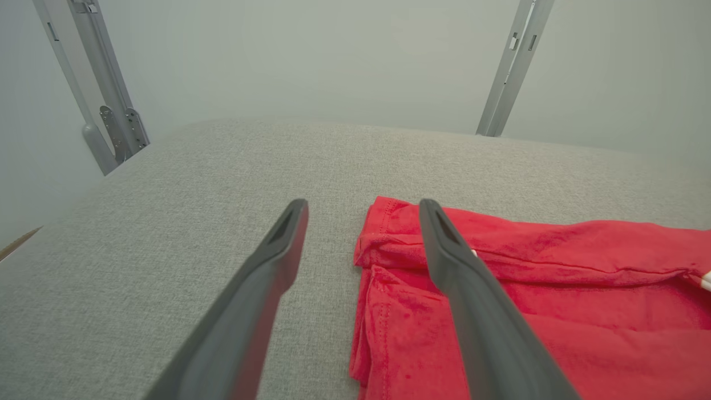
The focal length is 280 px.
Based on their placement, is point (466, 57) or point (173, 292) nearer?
point (173, 292)

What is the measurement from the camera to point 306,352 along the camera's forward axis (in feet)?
0.561

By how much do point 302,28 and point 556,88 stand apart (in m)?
0.651

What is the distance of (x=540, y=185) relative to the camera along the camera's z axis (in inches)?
12.70

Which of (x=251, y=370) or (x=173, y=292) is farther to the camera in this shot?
(x=173, y=292)

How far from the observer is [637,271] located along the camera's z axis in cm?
20.7

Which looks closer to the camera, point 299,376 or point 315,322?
point 299,376

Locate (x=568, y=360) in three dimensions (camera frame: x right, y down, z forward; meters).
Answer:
(0.125, 0.094, 0.159)

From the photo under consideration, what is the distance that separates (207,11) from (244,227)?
2.031ft

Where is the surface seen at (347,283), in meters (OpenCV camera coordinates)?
(-0.006, 0.062, 0.206)

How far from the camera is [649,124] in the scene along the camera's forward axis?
0.732 meters

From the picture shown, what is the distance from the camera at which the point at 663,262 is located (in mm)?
212

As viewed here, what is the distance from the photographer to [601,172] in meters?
0.370

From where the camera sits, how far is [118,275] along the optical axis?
20.2 cm

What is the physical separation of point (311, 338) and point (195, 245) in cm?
12.6

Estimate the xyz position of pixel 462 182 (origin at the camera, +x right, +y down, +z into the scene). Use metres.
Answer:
(0.122, -0.020, 0.315)

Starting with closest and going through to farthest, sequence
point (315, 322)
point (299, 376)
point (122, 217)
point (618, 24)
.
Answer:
point (299, 376) → point (315, 322) → point (122, 217) → point (618, 24)

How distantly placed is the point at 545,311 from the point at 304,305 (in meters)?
0.169

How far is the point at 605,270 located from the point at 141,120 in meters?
1.004

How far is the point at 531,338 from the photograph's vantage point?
0.059m

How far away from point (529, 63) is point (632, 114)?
1.150ft

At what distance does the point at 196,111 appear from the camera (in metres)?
0.742

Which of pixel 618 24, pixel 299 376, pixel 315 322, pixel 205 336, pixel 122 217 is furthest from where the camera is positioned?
pixel 618 24
